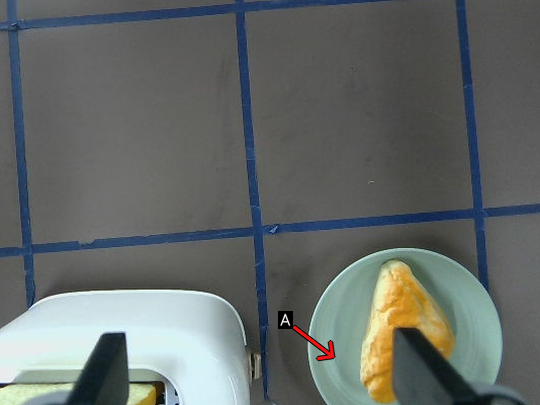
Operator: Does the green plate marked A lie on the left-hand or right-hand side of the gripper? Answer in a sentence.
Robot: Pretty sure it's right.
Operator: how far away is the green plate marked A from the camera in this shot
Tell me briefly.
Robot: Roughly 19.4 inches from the viewpoint.
